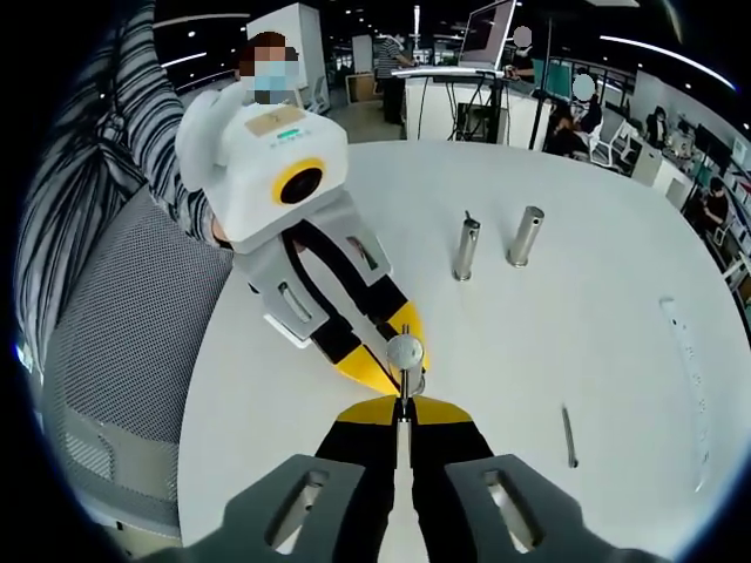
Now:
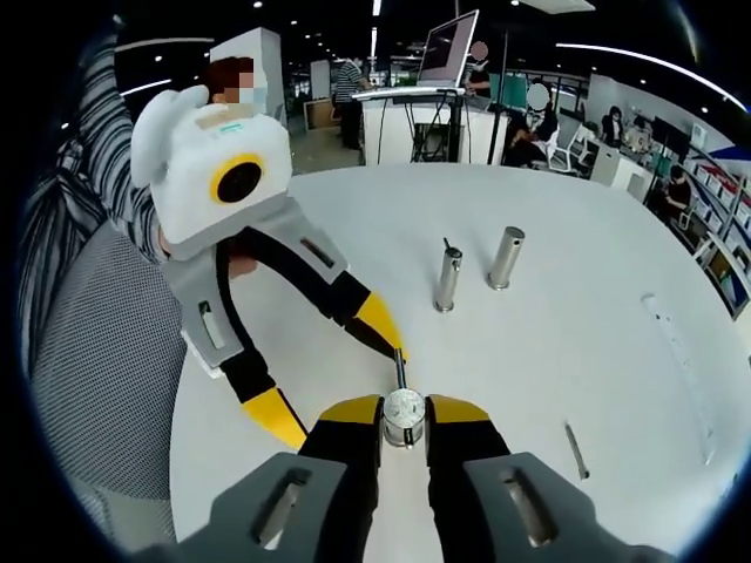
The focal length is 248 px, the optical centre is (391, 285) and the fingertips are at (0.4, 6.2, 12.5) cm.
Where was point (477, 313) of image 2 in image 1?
[492, 286]
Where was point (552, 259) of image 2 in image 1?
[572, 245]
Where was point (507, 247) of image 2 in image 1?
[527, 225]
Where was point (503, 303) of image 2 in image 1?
[519, 280]
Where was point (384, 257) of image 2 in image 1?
[412, 226]
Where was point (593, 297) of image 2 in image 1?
[607, 288]
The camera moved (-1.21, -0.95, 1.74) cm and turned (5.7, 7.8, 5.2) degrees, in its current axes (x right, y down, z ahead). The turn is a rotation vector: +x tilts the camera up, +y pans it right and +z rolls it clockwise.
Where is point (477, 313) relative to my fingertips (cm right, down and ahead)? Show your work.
In image 1: (492, 286)
Lens distortion: too large to triangulate
Depth ~ 21.5 cm
Right of the camera ~ 7.8 cm
Down from the camera ~ 2.6 cm
From the fingertips = (right, down, depth) - fingertips = (7.8, 2.6, 21.5) - (0.4, 6.2, 12.5) = (7.4, -3.6, 9.0) cm
If I closed now, would that point be between the fingertips? no
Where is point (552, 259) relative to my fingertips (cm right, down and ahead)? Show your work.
In image 1: (572, 245)
Lens distortion: too large to triangulate
Depth ~ 26.9 cm
Right of the camera ~ 20.7 cm
Down from the camera ~ -3.3 cm
From the fingertips = (right, down, depth) - fingertips = (20.7, -3.3, 26.9) - (0.4, 6.2, 12.5) = (20.3, -9.5, 14.4) cm
If I closed now, would that point be between the fingertips? no
